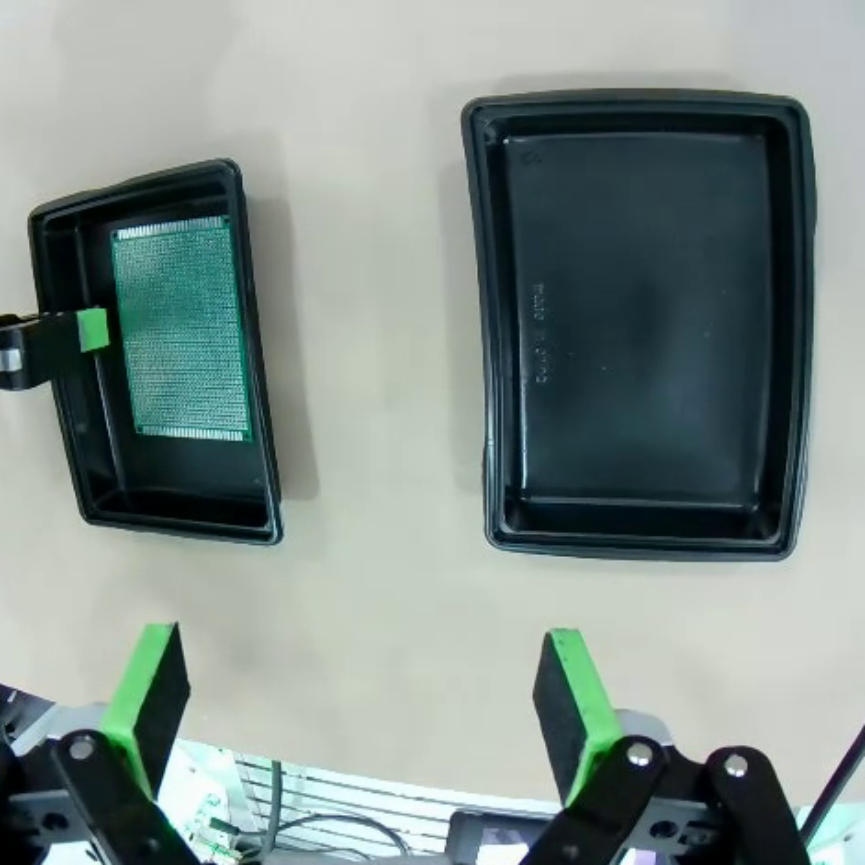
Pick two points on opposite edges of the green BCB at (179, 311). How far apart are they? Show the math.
True size ≈ 11.9 cm
Edges: (169, 223), (195, 438)
Apparent size = √((195 − 169)² + (438 − 223)²) = 217 px
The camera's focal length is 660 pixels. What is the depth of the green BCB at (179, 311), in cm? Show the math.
Distance from the camera = focal length × true size / apparent size = 660 × 11.9 / 217 = 36.2 cm
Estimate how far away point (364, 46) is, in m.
0.258
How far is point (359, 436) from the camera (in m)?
0.327
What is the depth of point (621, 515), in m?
0.276
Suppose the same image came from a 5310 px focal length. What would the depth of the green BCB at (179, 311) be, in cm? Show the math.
Distance from the camera = focal length × true size / apparent size = 5310 × 11.9 / 217 = 291.2 cm
